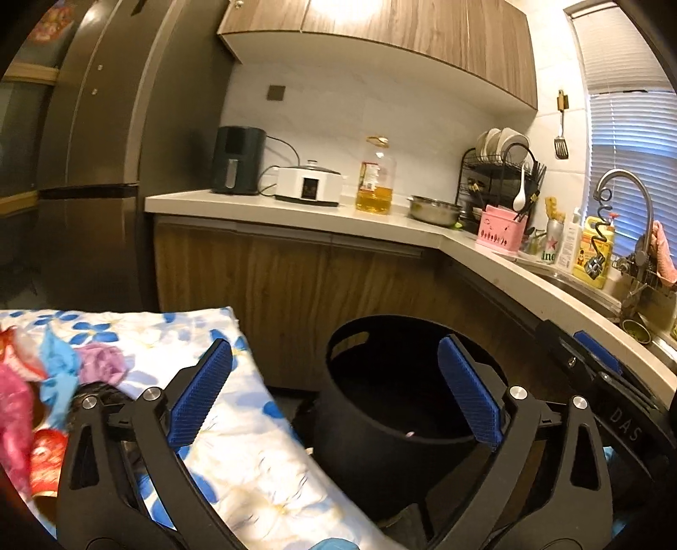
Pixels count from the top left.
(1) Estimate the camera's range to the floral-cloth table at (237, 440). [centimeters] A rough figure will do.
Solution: About 20 cm from the camera.
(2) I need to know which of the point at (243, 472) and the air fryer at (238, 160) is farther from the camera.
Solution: The air fryer at (238, 160), by depth.
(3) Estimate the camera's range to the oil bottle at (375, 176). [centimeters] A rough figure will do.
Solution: Approximately 102 cm.
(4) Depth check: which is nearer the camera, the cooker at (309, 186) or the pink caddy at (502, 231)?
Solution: The pink caddy, I think.
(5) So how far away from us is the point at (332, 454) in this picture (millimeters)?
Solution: About 220 mm.
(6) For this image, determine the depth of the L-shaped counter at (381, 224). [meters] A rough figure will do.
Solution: The camera is 0.74 m from the L-shaped counter at (381, 224).
